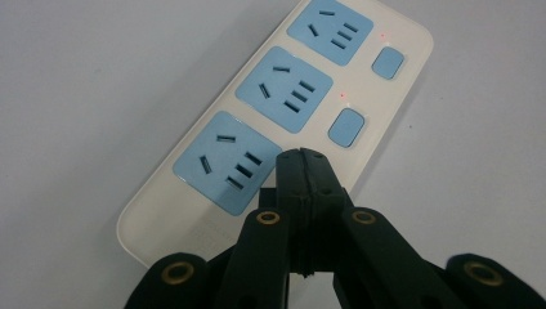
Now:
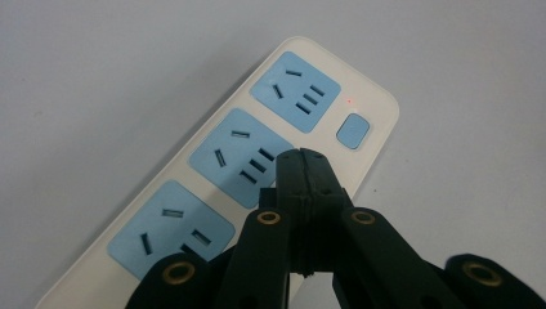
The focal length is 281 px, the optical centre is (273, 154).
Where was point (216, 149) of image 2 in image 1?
[260, 83]
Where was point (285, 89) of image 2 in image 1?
[319, 28]
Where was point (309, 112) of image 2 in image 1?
[344, 47]
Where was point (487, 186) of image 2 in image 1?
[528, 119]
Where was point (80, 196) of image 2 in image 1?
[140, 139]
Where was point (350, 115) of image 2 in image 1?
[384, 48]
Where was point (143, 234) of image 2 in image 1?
[202, 157]
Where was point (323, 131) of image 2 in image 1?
[359, 64]
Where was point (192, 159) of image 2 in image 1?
[239, 92]
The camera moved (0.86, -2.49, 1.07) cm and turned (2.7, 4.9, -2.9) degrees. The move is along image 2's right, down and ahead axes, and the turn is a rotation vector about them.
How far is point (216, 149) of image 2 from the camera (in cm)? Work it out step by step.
Match in image 1: (260, 83)
Lens distortion: small
Without the rotation = (260, 83) rotated by (-2.7, -4.9, 2.9) degrees = (239, 95)
Shift in y = 95 - 149 = -54 px
Pixels from centre = 95 - 154 = -59 px
Depth = (focal length * move down - pixels from centre * move ahead) / shift = (281 * (-2.49) - (-59) * 1.07) / (-54) = (-699.69 - (-63.13)) / (-54) = -636.56 / (-54) = 11.8 cm
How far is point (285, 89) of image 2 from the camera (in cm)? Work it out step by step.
Match in image 1: (319, 28)
Lens distortion: small
Without the rotation = (319, 28) rotated by (-2.7, -4.9, 2.9) degrees = (300, 47)
Shift in y = 47 - 89 = -42 px
Pixels from centre = 47 - 154 = -107 px
Depth = (focal length * move down - pixels from centre * move ahead) / shift = (281 * (-2.49) - (-107) * 1.07) / (-42) = (-699.69 - (-114.49)) / (-42) = -585.2 / (-42) = 13.9 cm
